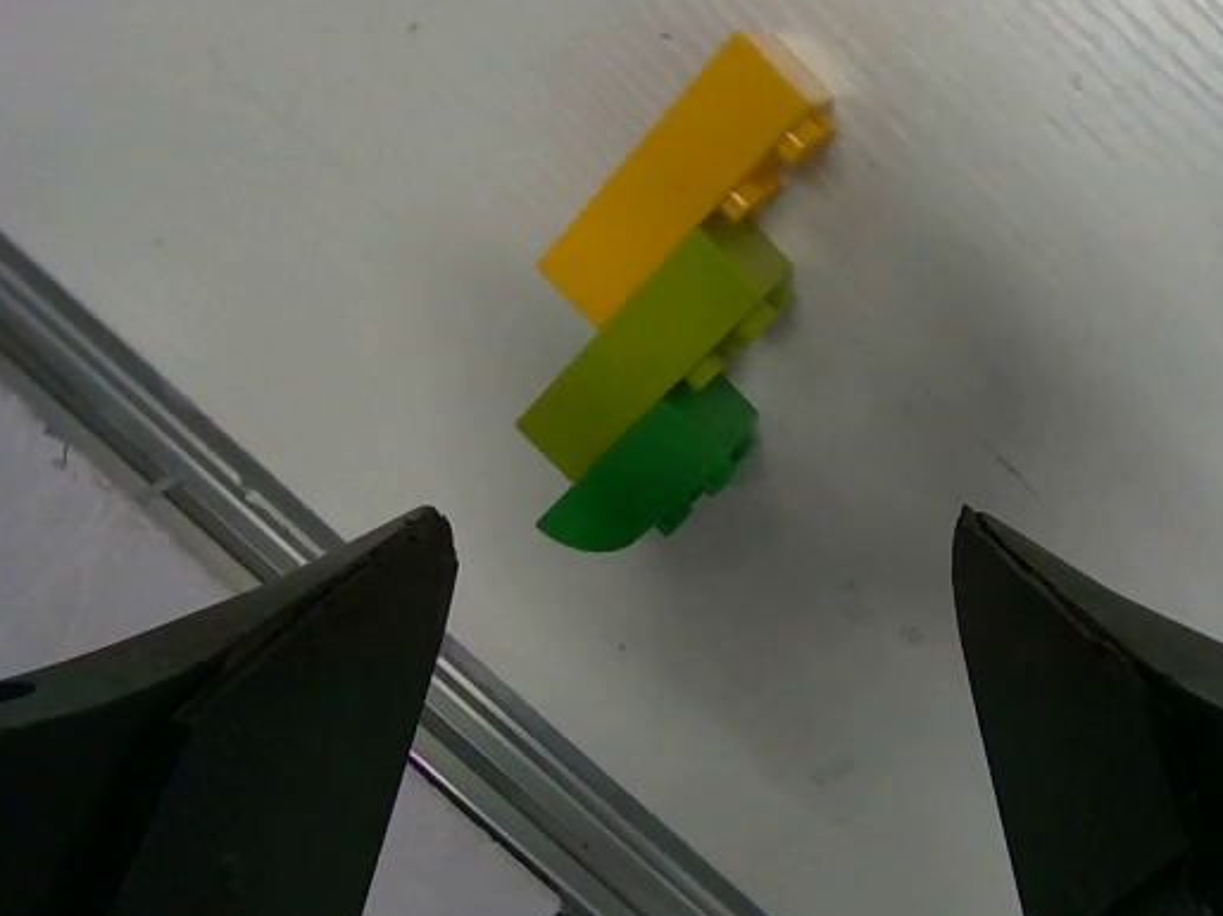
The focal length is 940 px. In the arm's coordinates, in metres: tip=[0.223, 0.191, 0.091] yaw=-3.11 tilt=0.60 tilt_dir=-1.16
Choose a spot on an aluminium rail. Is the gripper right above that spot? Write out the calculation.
Aluminium rail: at (265, 498)
Where the gripper would land: (799, 391)
Gap right in the image: about -0.164 m
Gap up in the image: about -0.048 m
Image right, in the arm's axes = (cos(yaw), sin(yaw)) = (cos(-3.11), sin(-3.11)) = (-1.000, -0.032)
Image up, in the arm's axes = (-sin(yaw), cos(yaw)) = (0.032, -1.000)
Move = gap right * image right + gap up * image up = -0.164 * (-1.000, -0.032) + (-0.048) * (0.032, -1.000) = (0.162, 0.053) m
Target = tip + move = (0.223, 0.191) + (0.162, 0.053) = (0.385, 0.244) m
Length of the move = sqrt(0.162^2 + 0.053^2) = 0.170 m
Lined up (within 0.02 m)? 0.170 >= 0.02, so no
